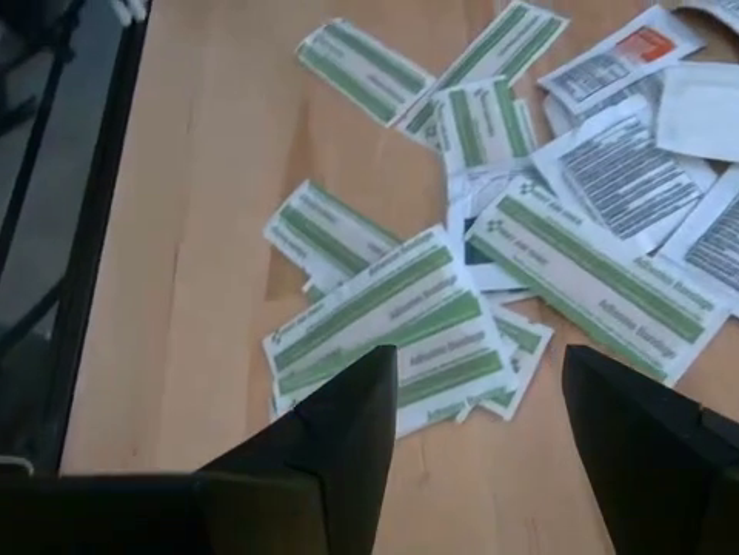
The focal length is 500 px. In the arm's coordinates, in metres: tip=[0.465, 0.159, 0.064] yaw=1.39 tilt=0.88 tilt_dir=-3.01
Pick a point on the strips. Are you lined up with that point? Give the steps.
Strips: pixel (478, 363)
Where the gripper would land if lowered vertically: (541, 417)
Error right in the image ≈ -0.020 m
Error up in the image ≈ 0.020 m
Image right, in the arm's axes = (cos(yaw), sin(yaw)) = (cos(1.39), sin(1.39)) = (0.180, 0.984)
Image up, in the arm's axes = (-sin(yaw), cos(yaw)) = (-0.984, 0.180)
Move = error right * image right + error up * image up = -0.020 * (0.180, 0.984) + 0.020 * (-0.984, 0.180) = (-0.023, -0.016) m
Goal = tip + move = (0.465, 0.159) + (-0.023, -0.016) = (0.442, 0.143) m
Length of the move = sqrt((-0.023)^2 + (-0.016)^2) = 0.028 m
Lined up (within 0.02 m)? 0.028 >= 0.02, so no
